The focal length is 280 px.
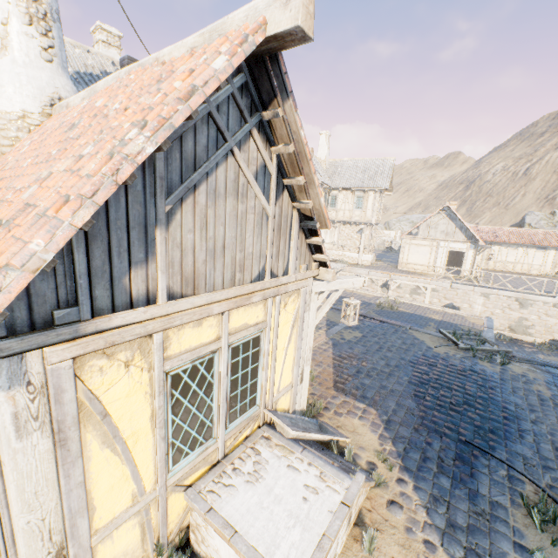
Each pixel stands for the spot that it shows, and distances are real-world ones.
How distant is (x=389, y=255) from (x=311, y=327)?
34.0 m

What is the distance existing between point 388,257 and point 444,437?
31.0 metres

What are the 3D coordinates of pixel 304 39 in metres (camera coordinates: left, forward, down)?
(-0.22, 2.43, -2.09)

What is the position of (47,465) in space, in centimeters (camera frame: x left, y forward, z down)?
(176, 213, 142)

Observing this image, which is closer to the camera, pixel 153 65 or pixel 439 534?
pixel 153 65

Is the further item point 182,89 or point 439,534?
point 439,534

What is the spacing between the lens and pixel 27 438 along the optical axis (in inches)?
78.4

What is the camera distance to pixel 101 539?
2576mm

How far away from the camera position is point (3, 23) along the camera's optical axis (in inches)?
201

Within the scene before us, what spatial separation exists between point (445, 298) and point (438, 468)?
19.5 meters

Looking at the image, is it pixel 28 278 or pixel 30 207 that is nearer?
pixel 28 278

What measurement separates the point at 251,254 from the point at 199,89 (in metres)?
1.89

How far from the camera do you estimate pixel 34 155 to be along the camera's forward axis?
11.5 ft

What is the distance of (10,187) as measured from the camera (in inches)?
117

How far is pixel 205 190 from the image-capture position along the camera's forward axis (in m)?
2.84

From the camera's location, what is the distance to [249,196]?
11.1 feet

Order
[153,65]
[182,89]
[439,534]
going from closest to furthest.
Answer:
[182,89], [153,65], [439,534]

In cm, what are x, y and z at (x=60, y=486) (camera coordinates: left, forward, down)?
(174, 223, 166)

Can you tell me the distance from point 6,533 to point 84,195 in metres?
2.75

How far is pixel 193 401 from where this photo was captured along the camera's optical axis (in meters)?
3.23

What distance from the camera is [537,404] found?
6.80m

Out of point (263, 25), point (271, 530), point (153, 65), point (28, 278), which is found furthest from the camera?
point (153, 65)

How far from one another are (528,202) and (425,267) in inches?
2035
